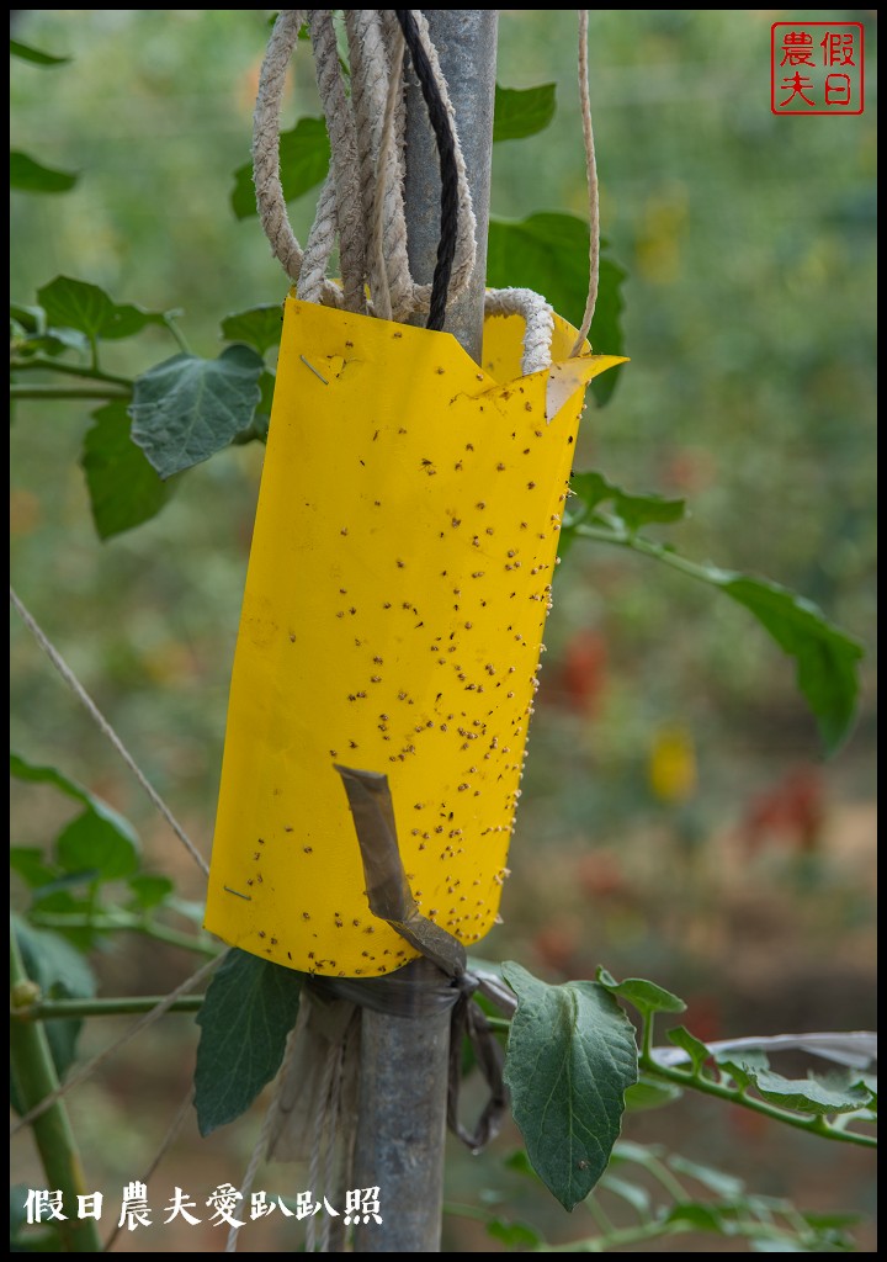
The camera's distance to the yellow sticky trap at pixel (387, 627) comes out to 60 cm.
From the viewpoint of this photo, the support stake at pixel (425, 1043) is 65 cm away.
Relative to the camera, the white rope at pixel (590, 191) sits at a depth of 60 cm.
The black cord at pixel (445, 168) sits 57 cm from the camera.
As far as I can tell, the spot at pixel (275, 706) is 61 cm from the camera.
